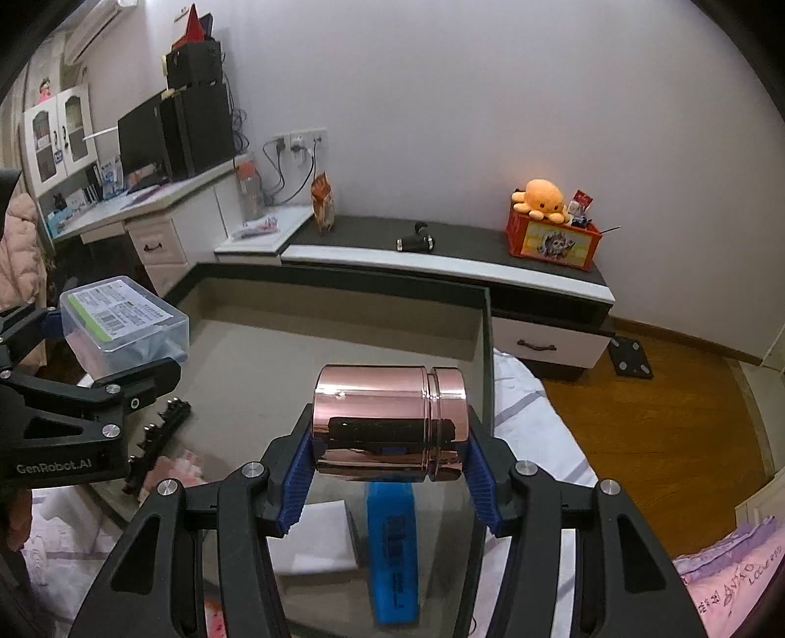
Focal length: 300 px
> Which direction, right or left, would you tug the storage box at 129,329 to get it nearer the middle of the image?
right
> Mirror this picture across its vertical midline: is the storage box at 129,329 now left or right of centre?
right
